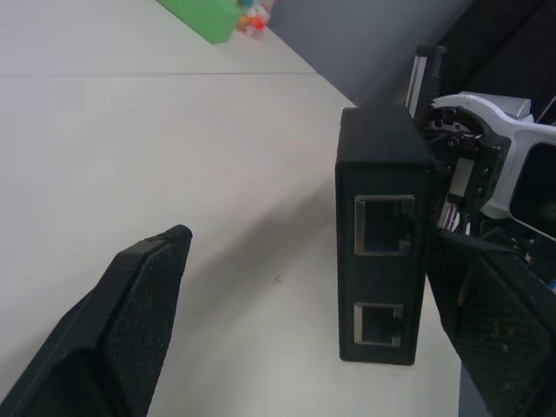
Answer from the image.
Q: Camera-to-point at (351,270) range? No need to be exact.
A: About 9 cm from the camera.
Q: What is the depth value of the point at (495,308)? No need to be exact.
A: Close to 7 cm.
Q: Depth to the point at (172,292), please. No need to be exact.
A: Depth: 9 cm.
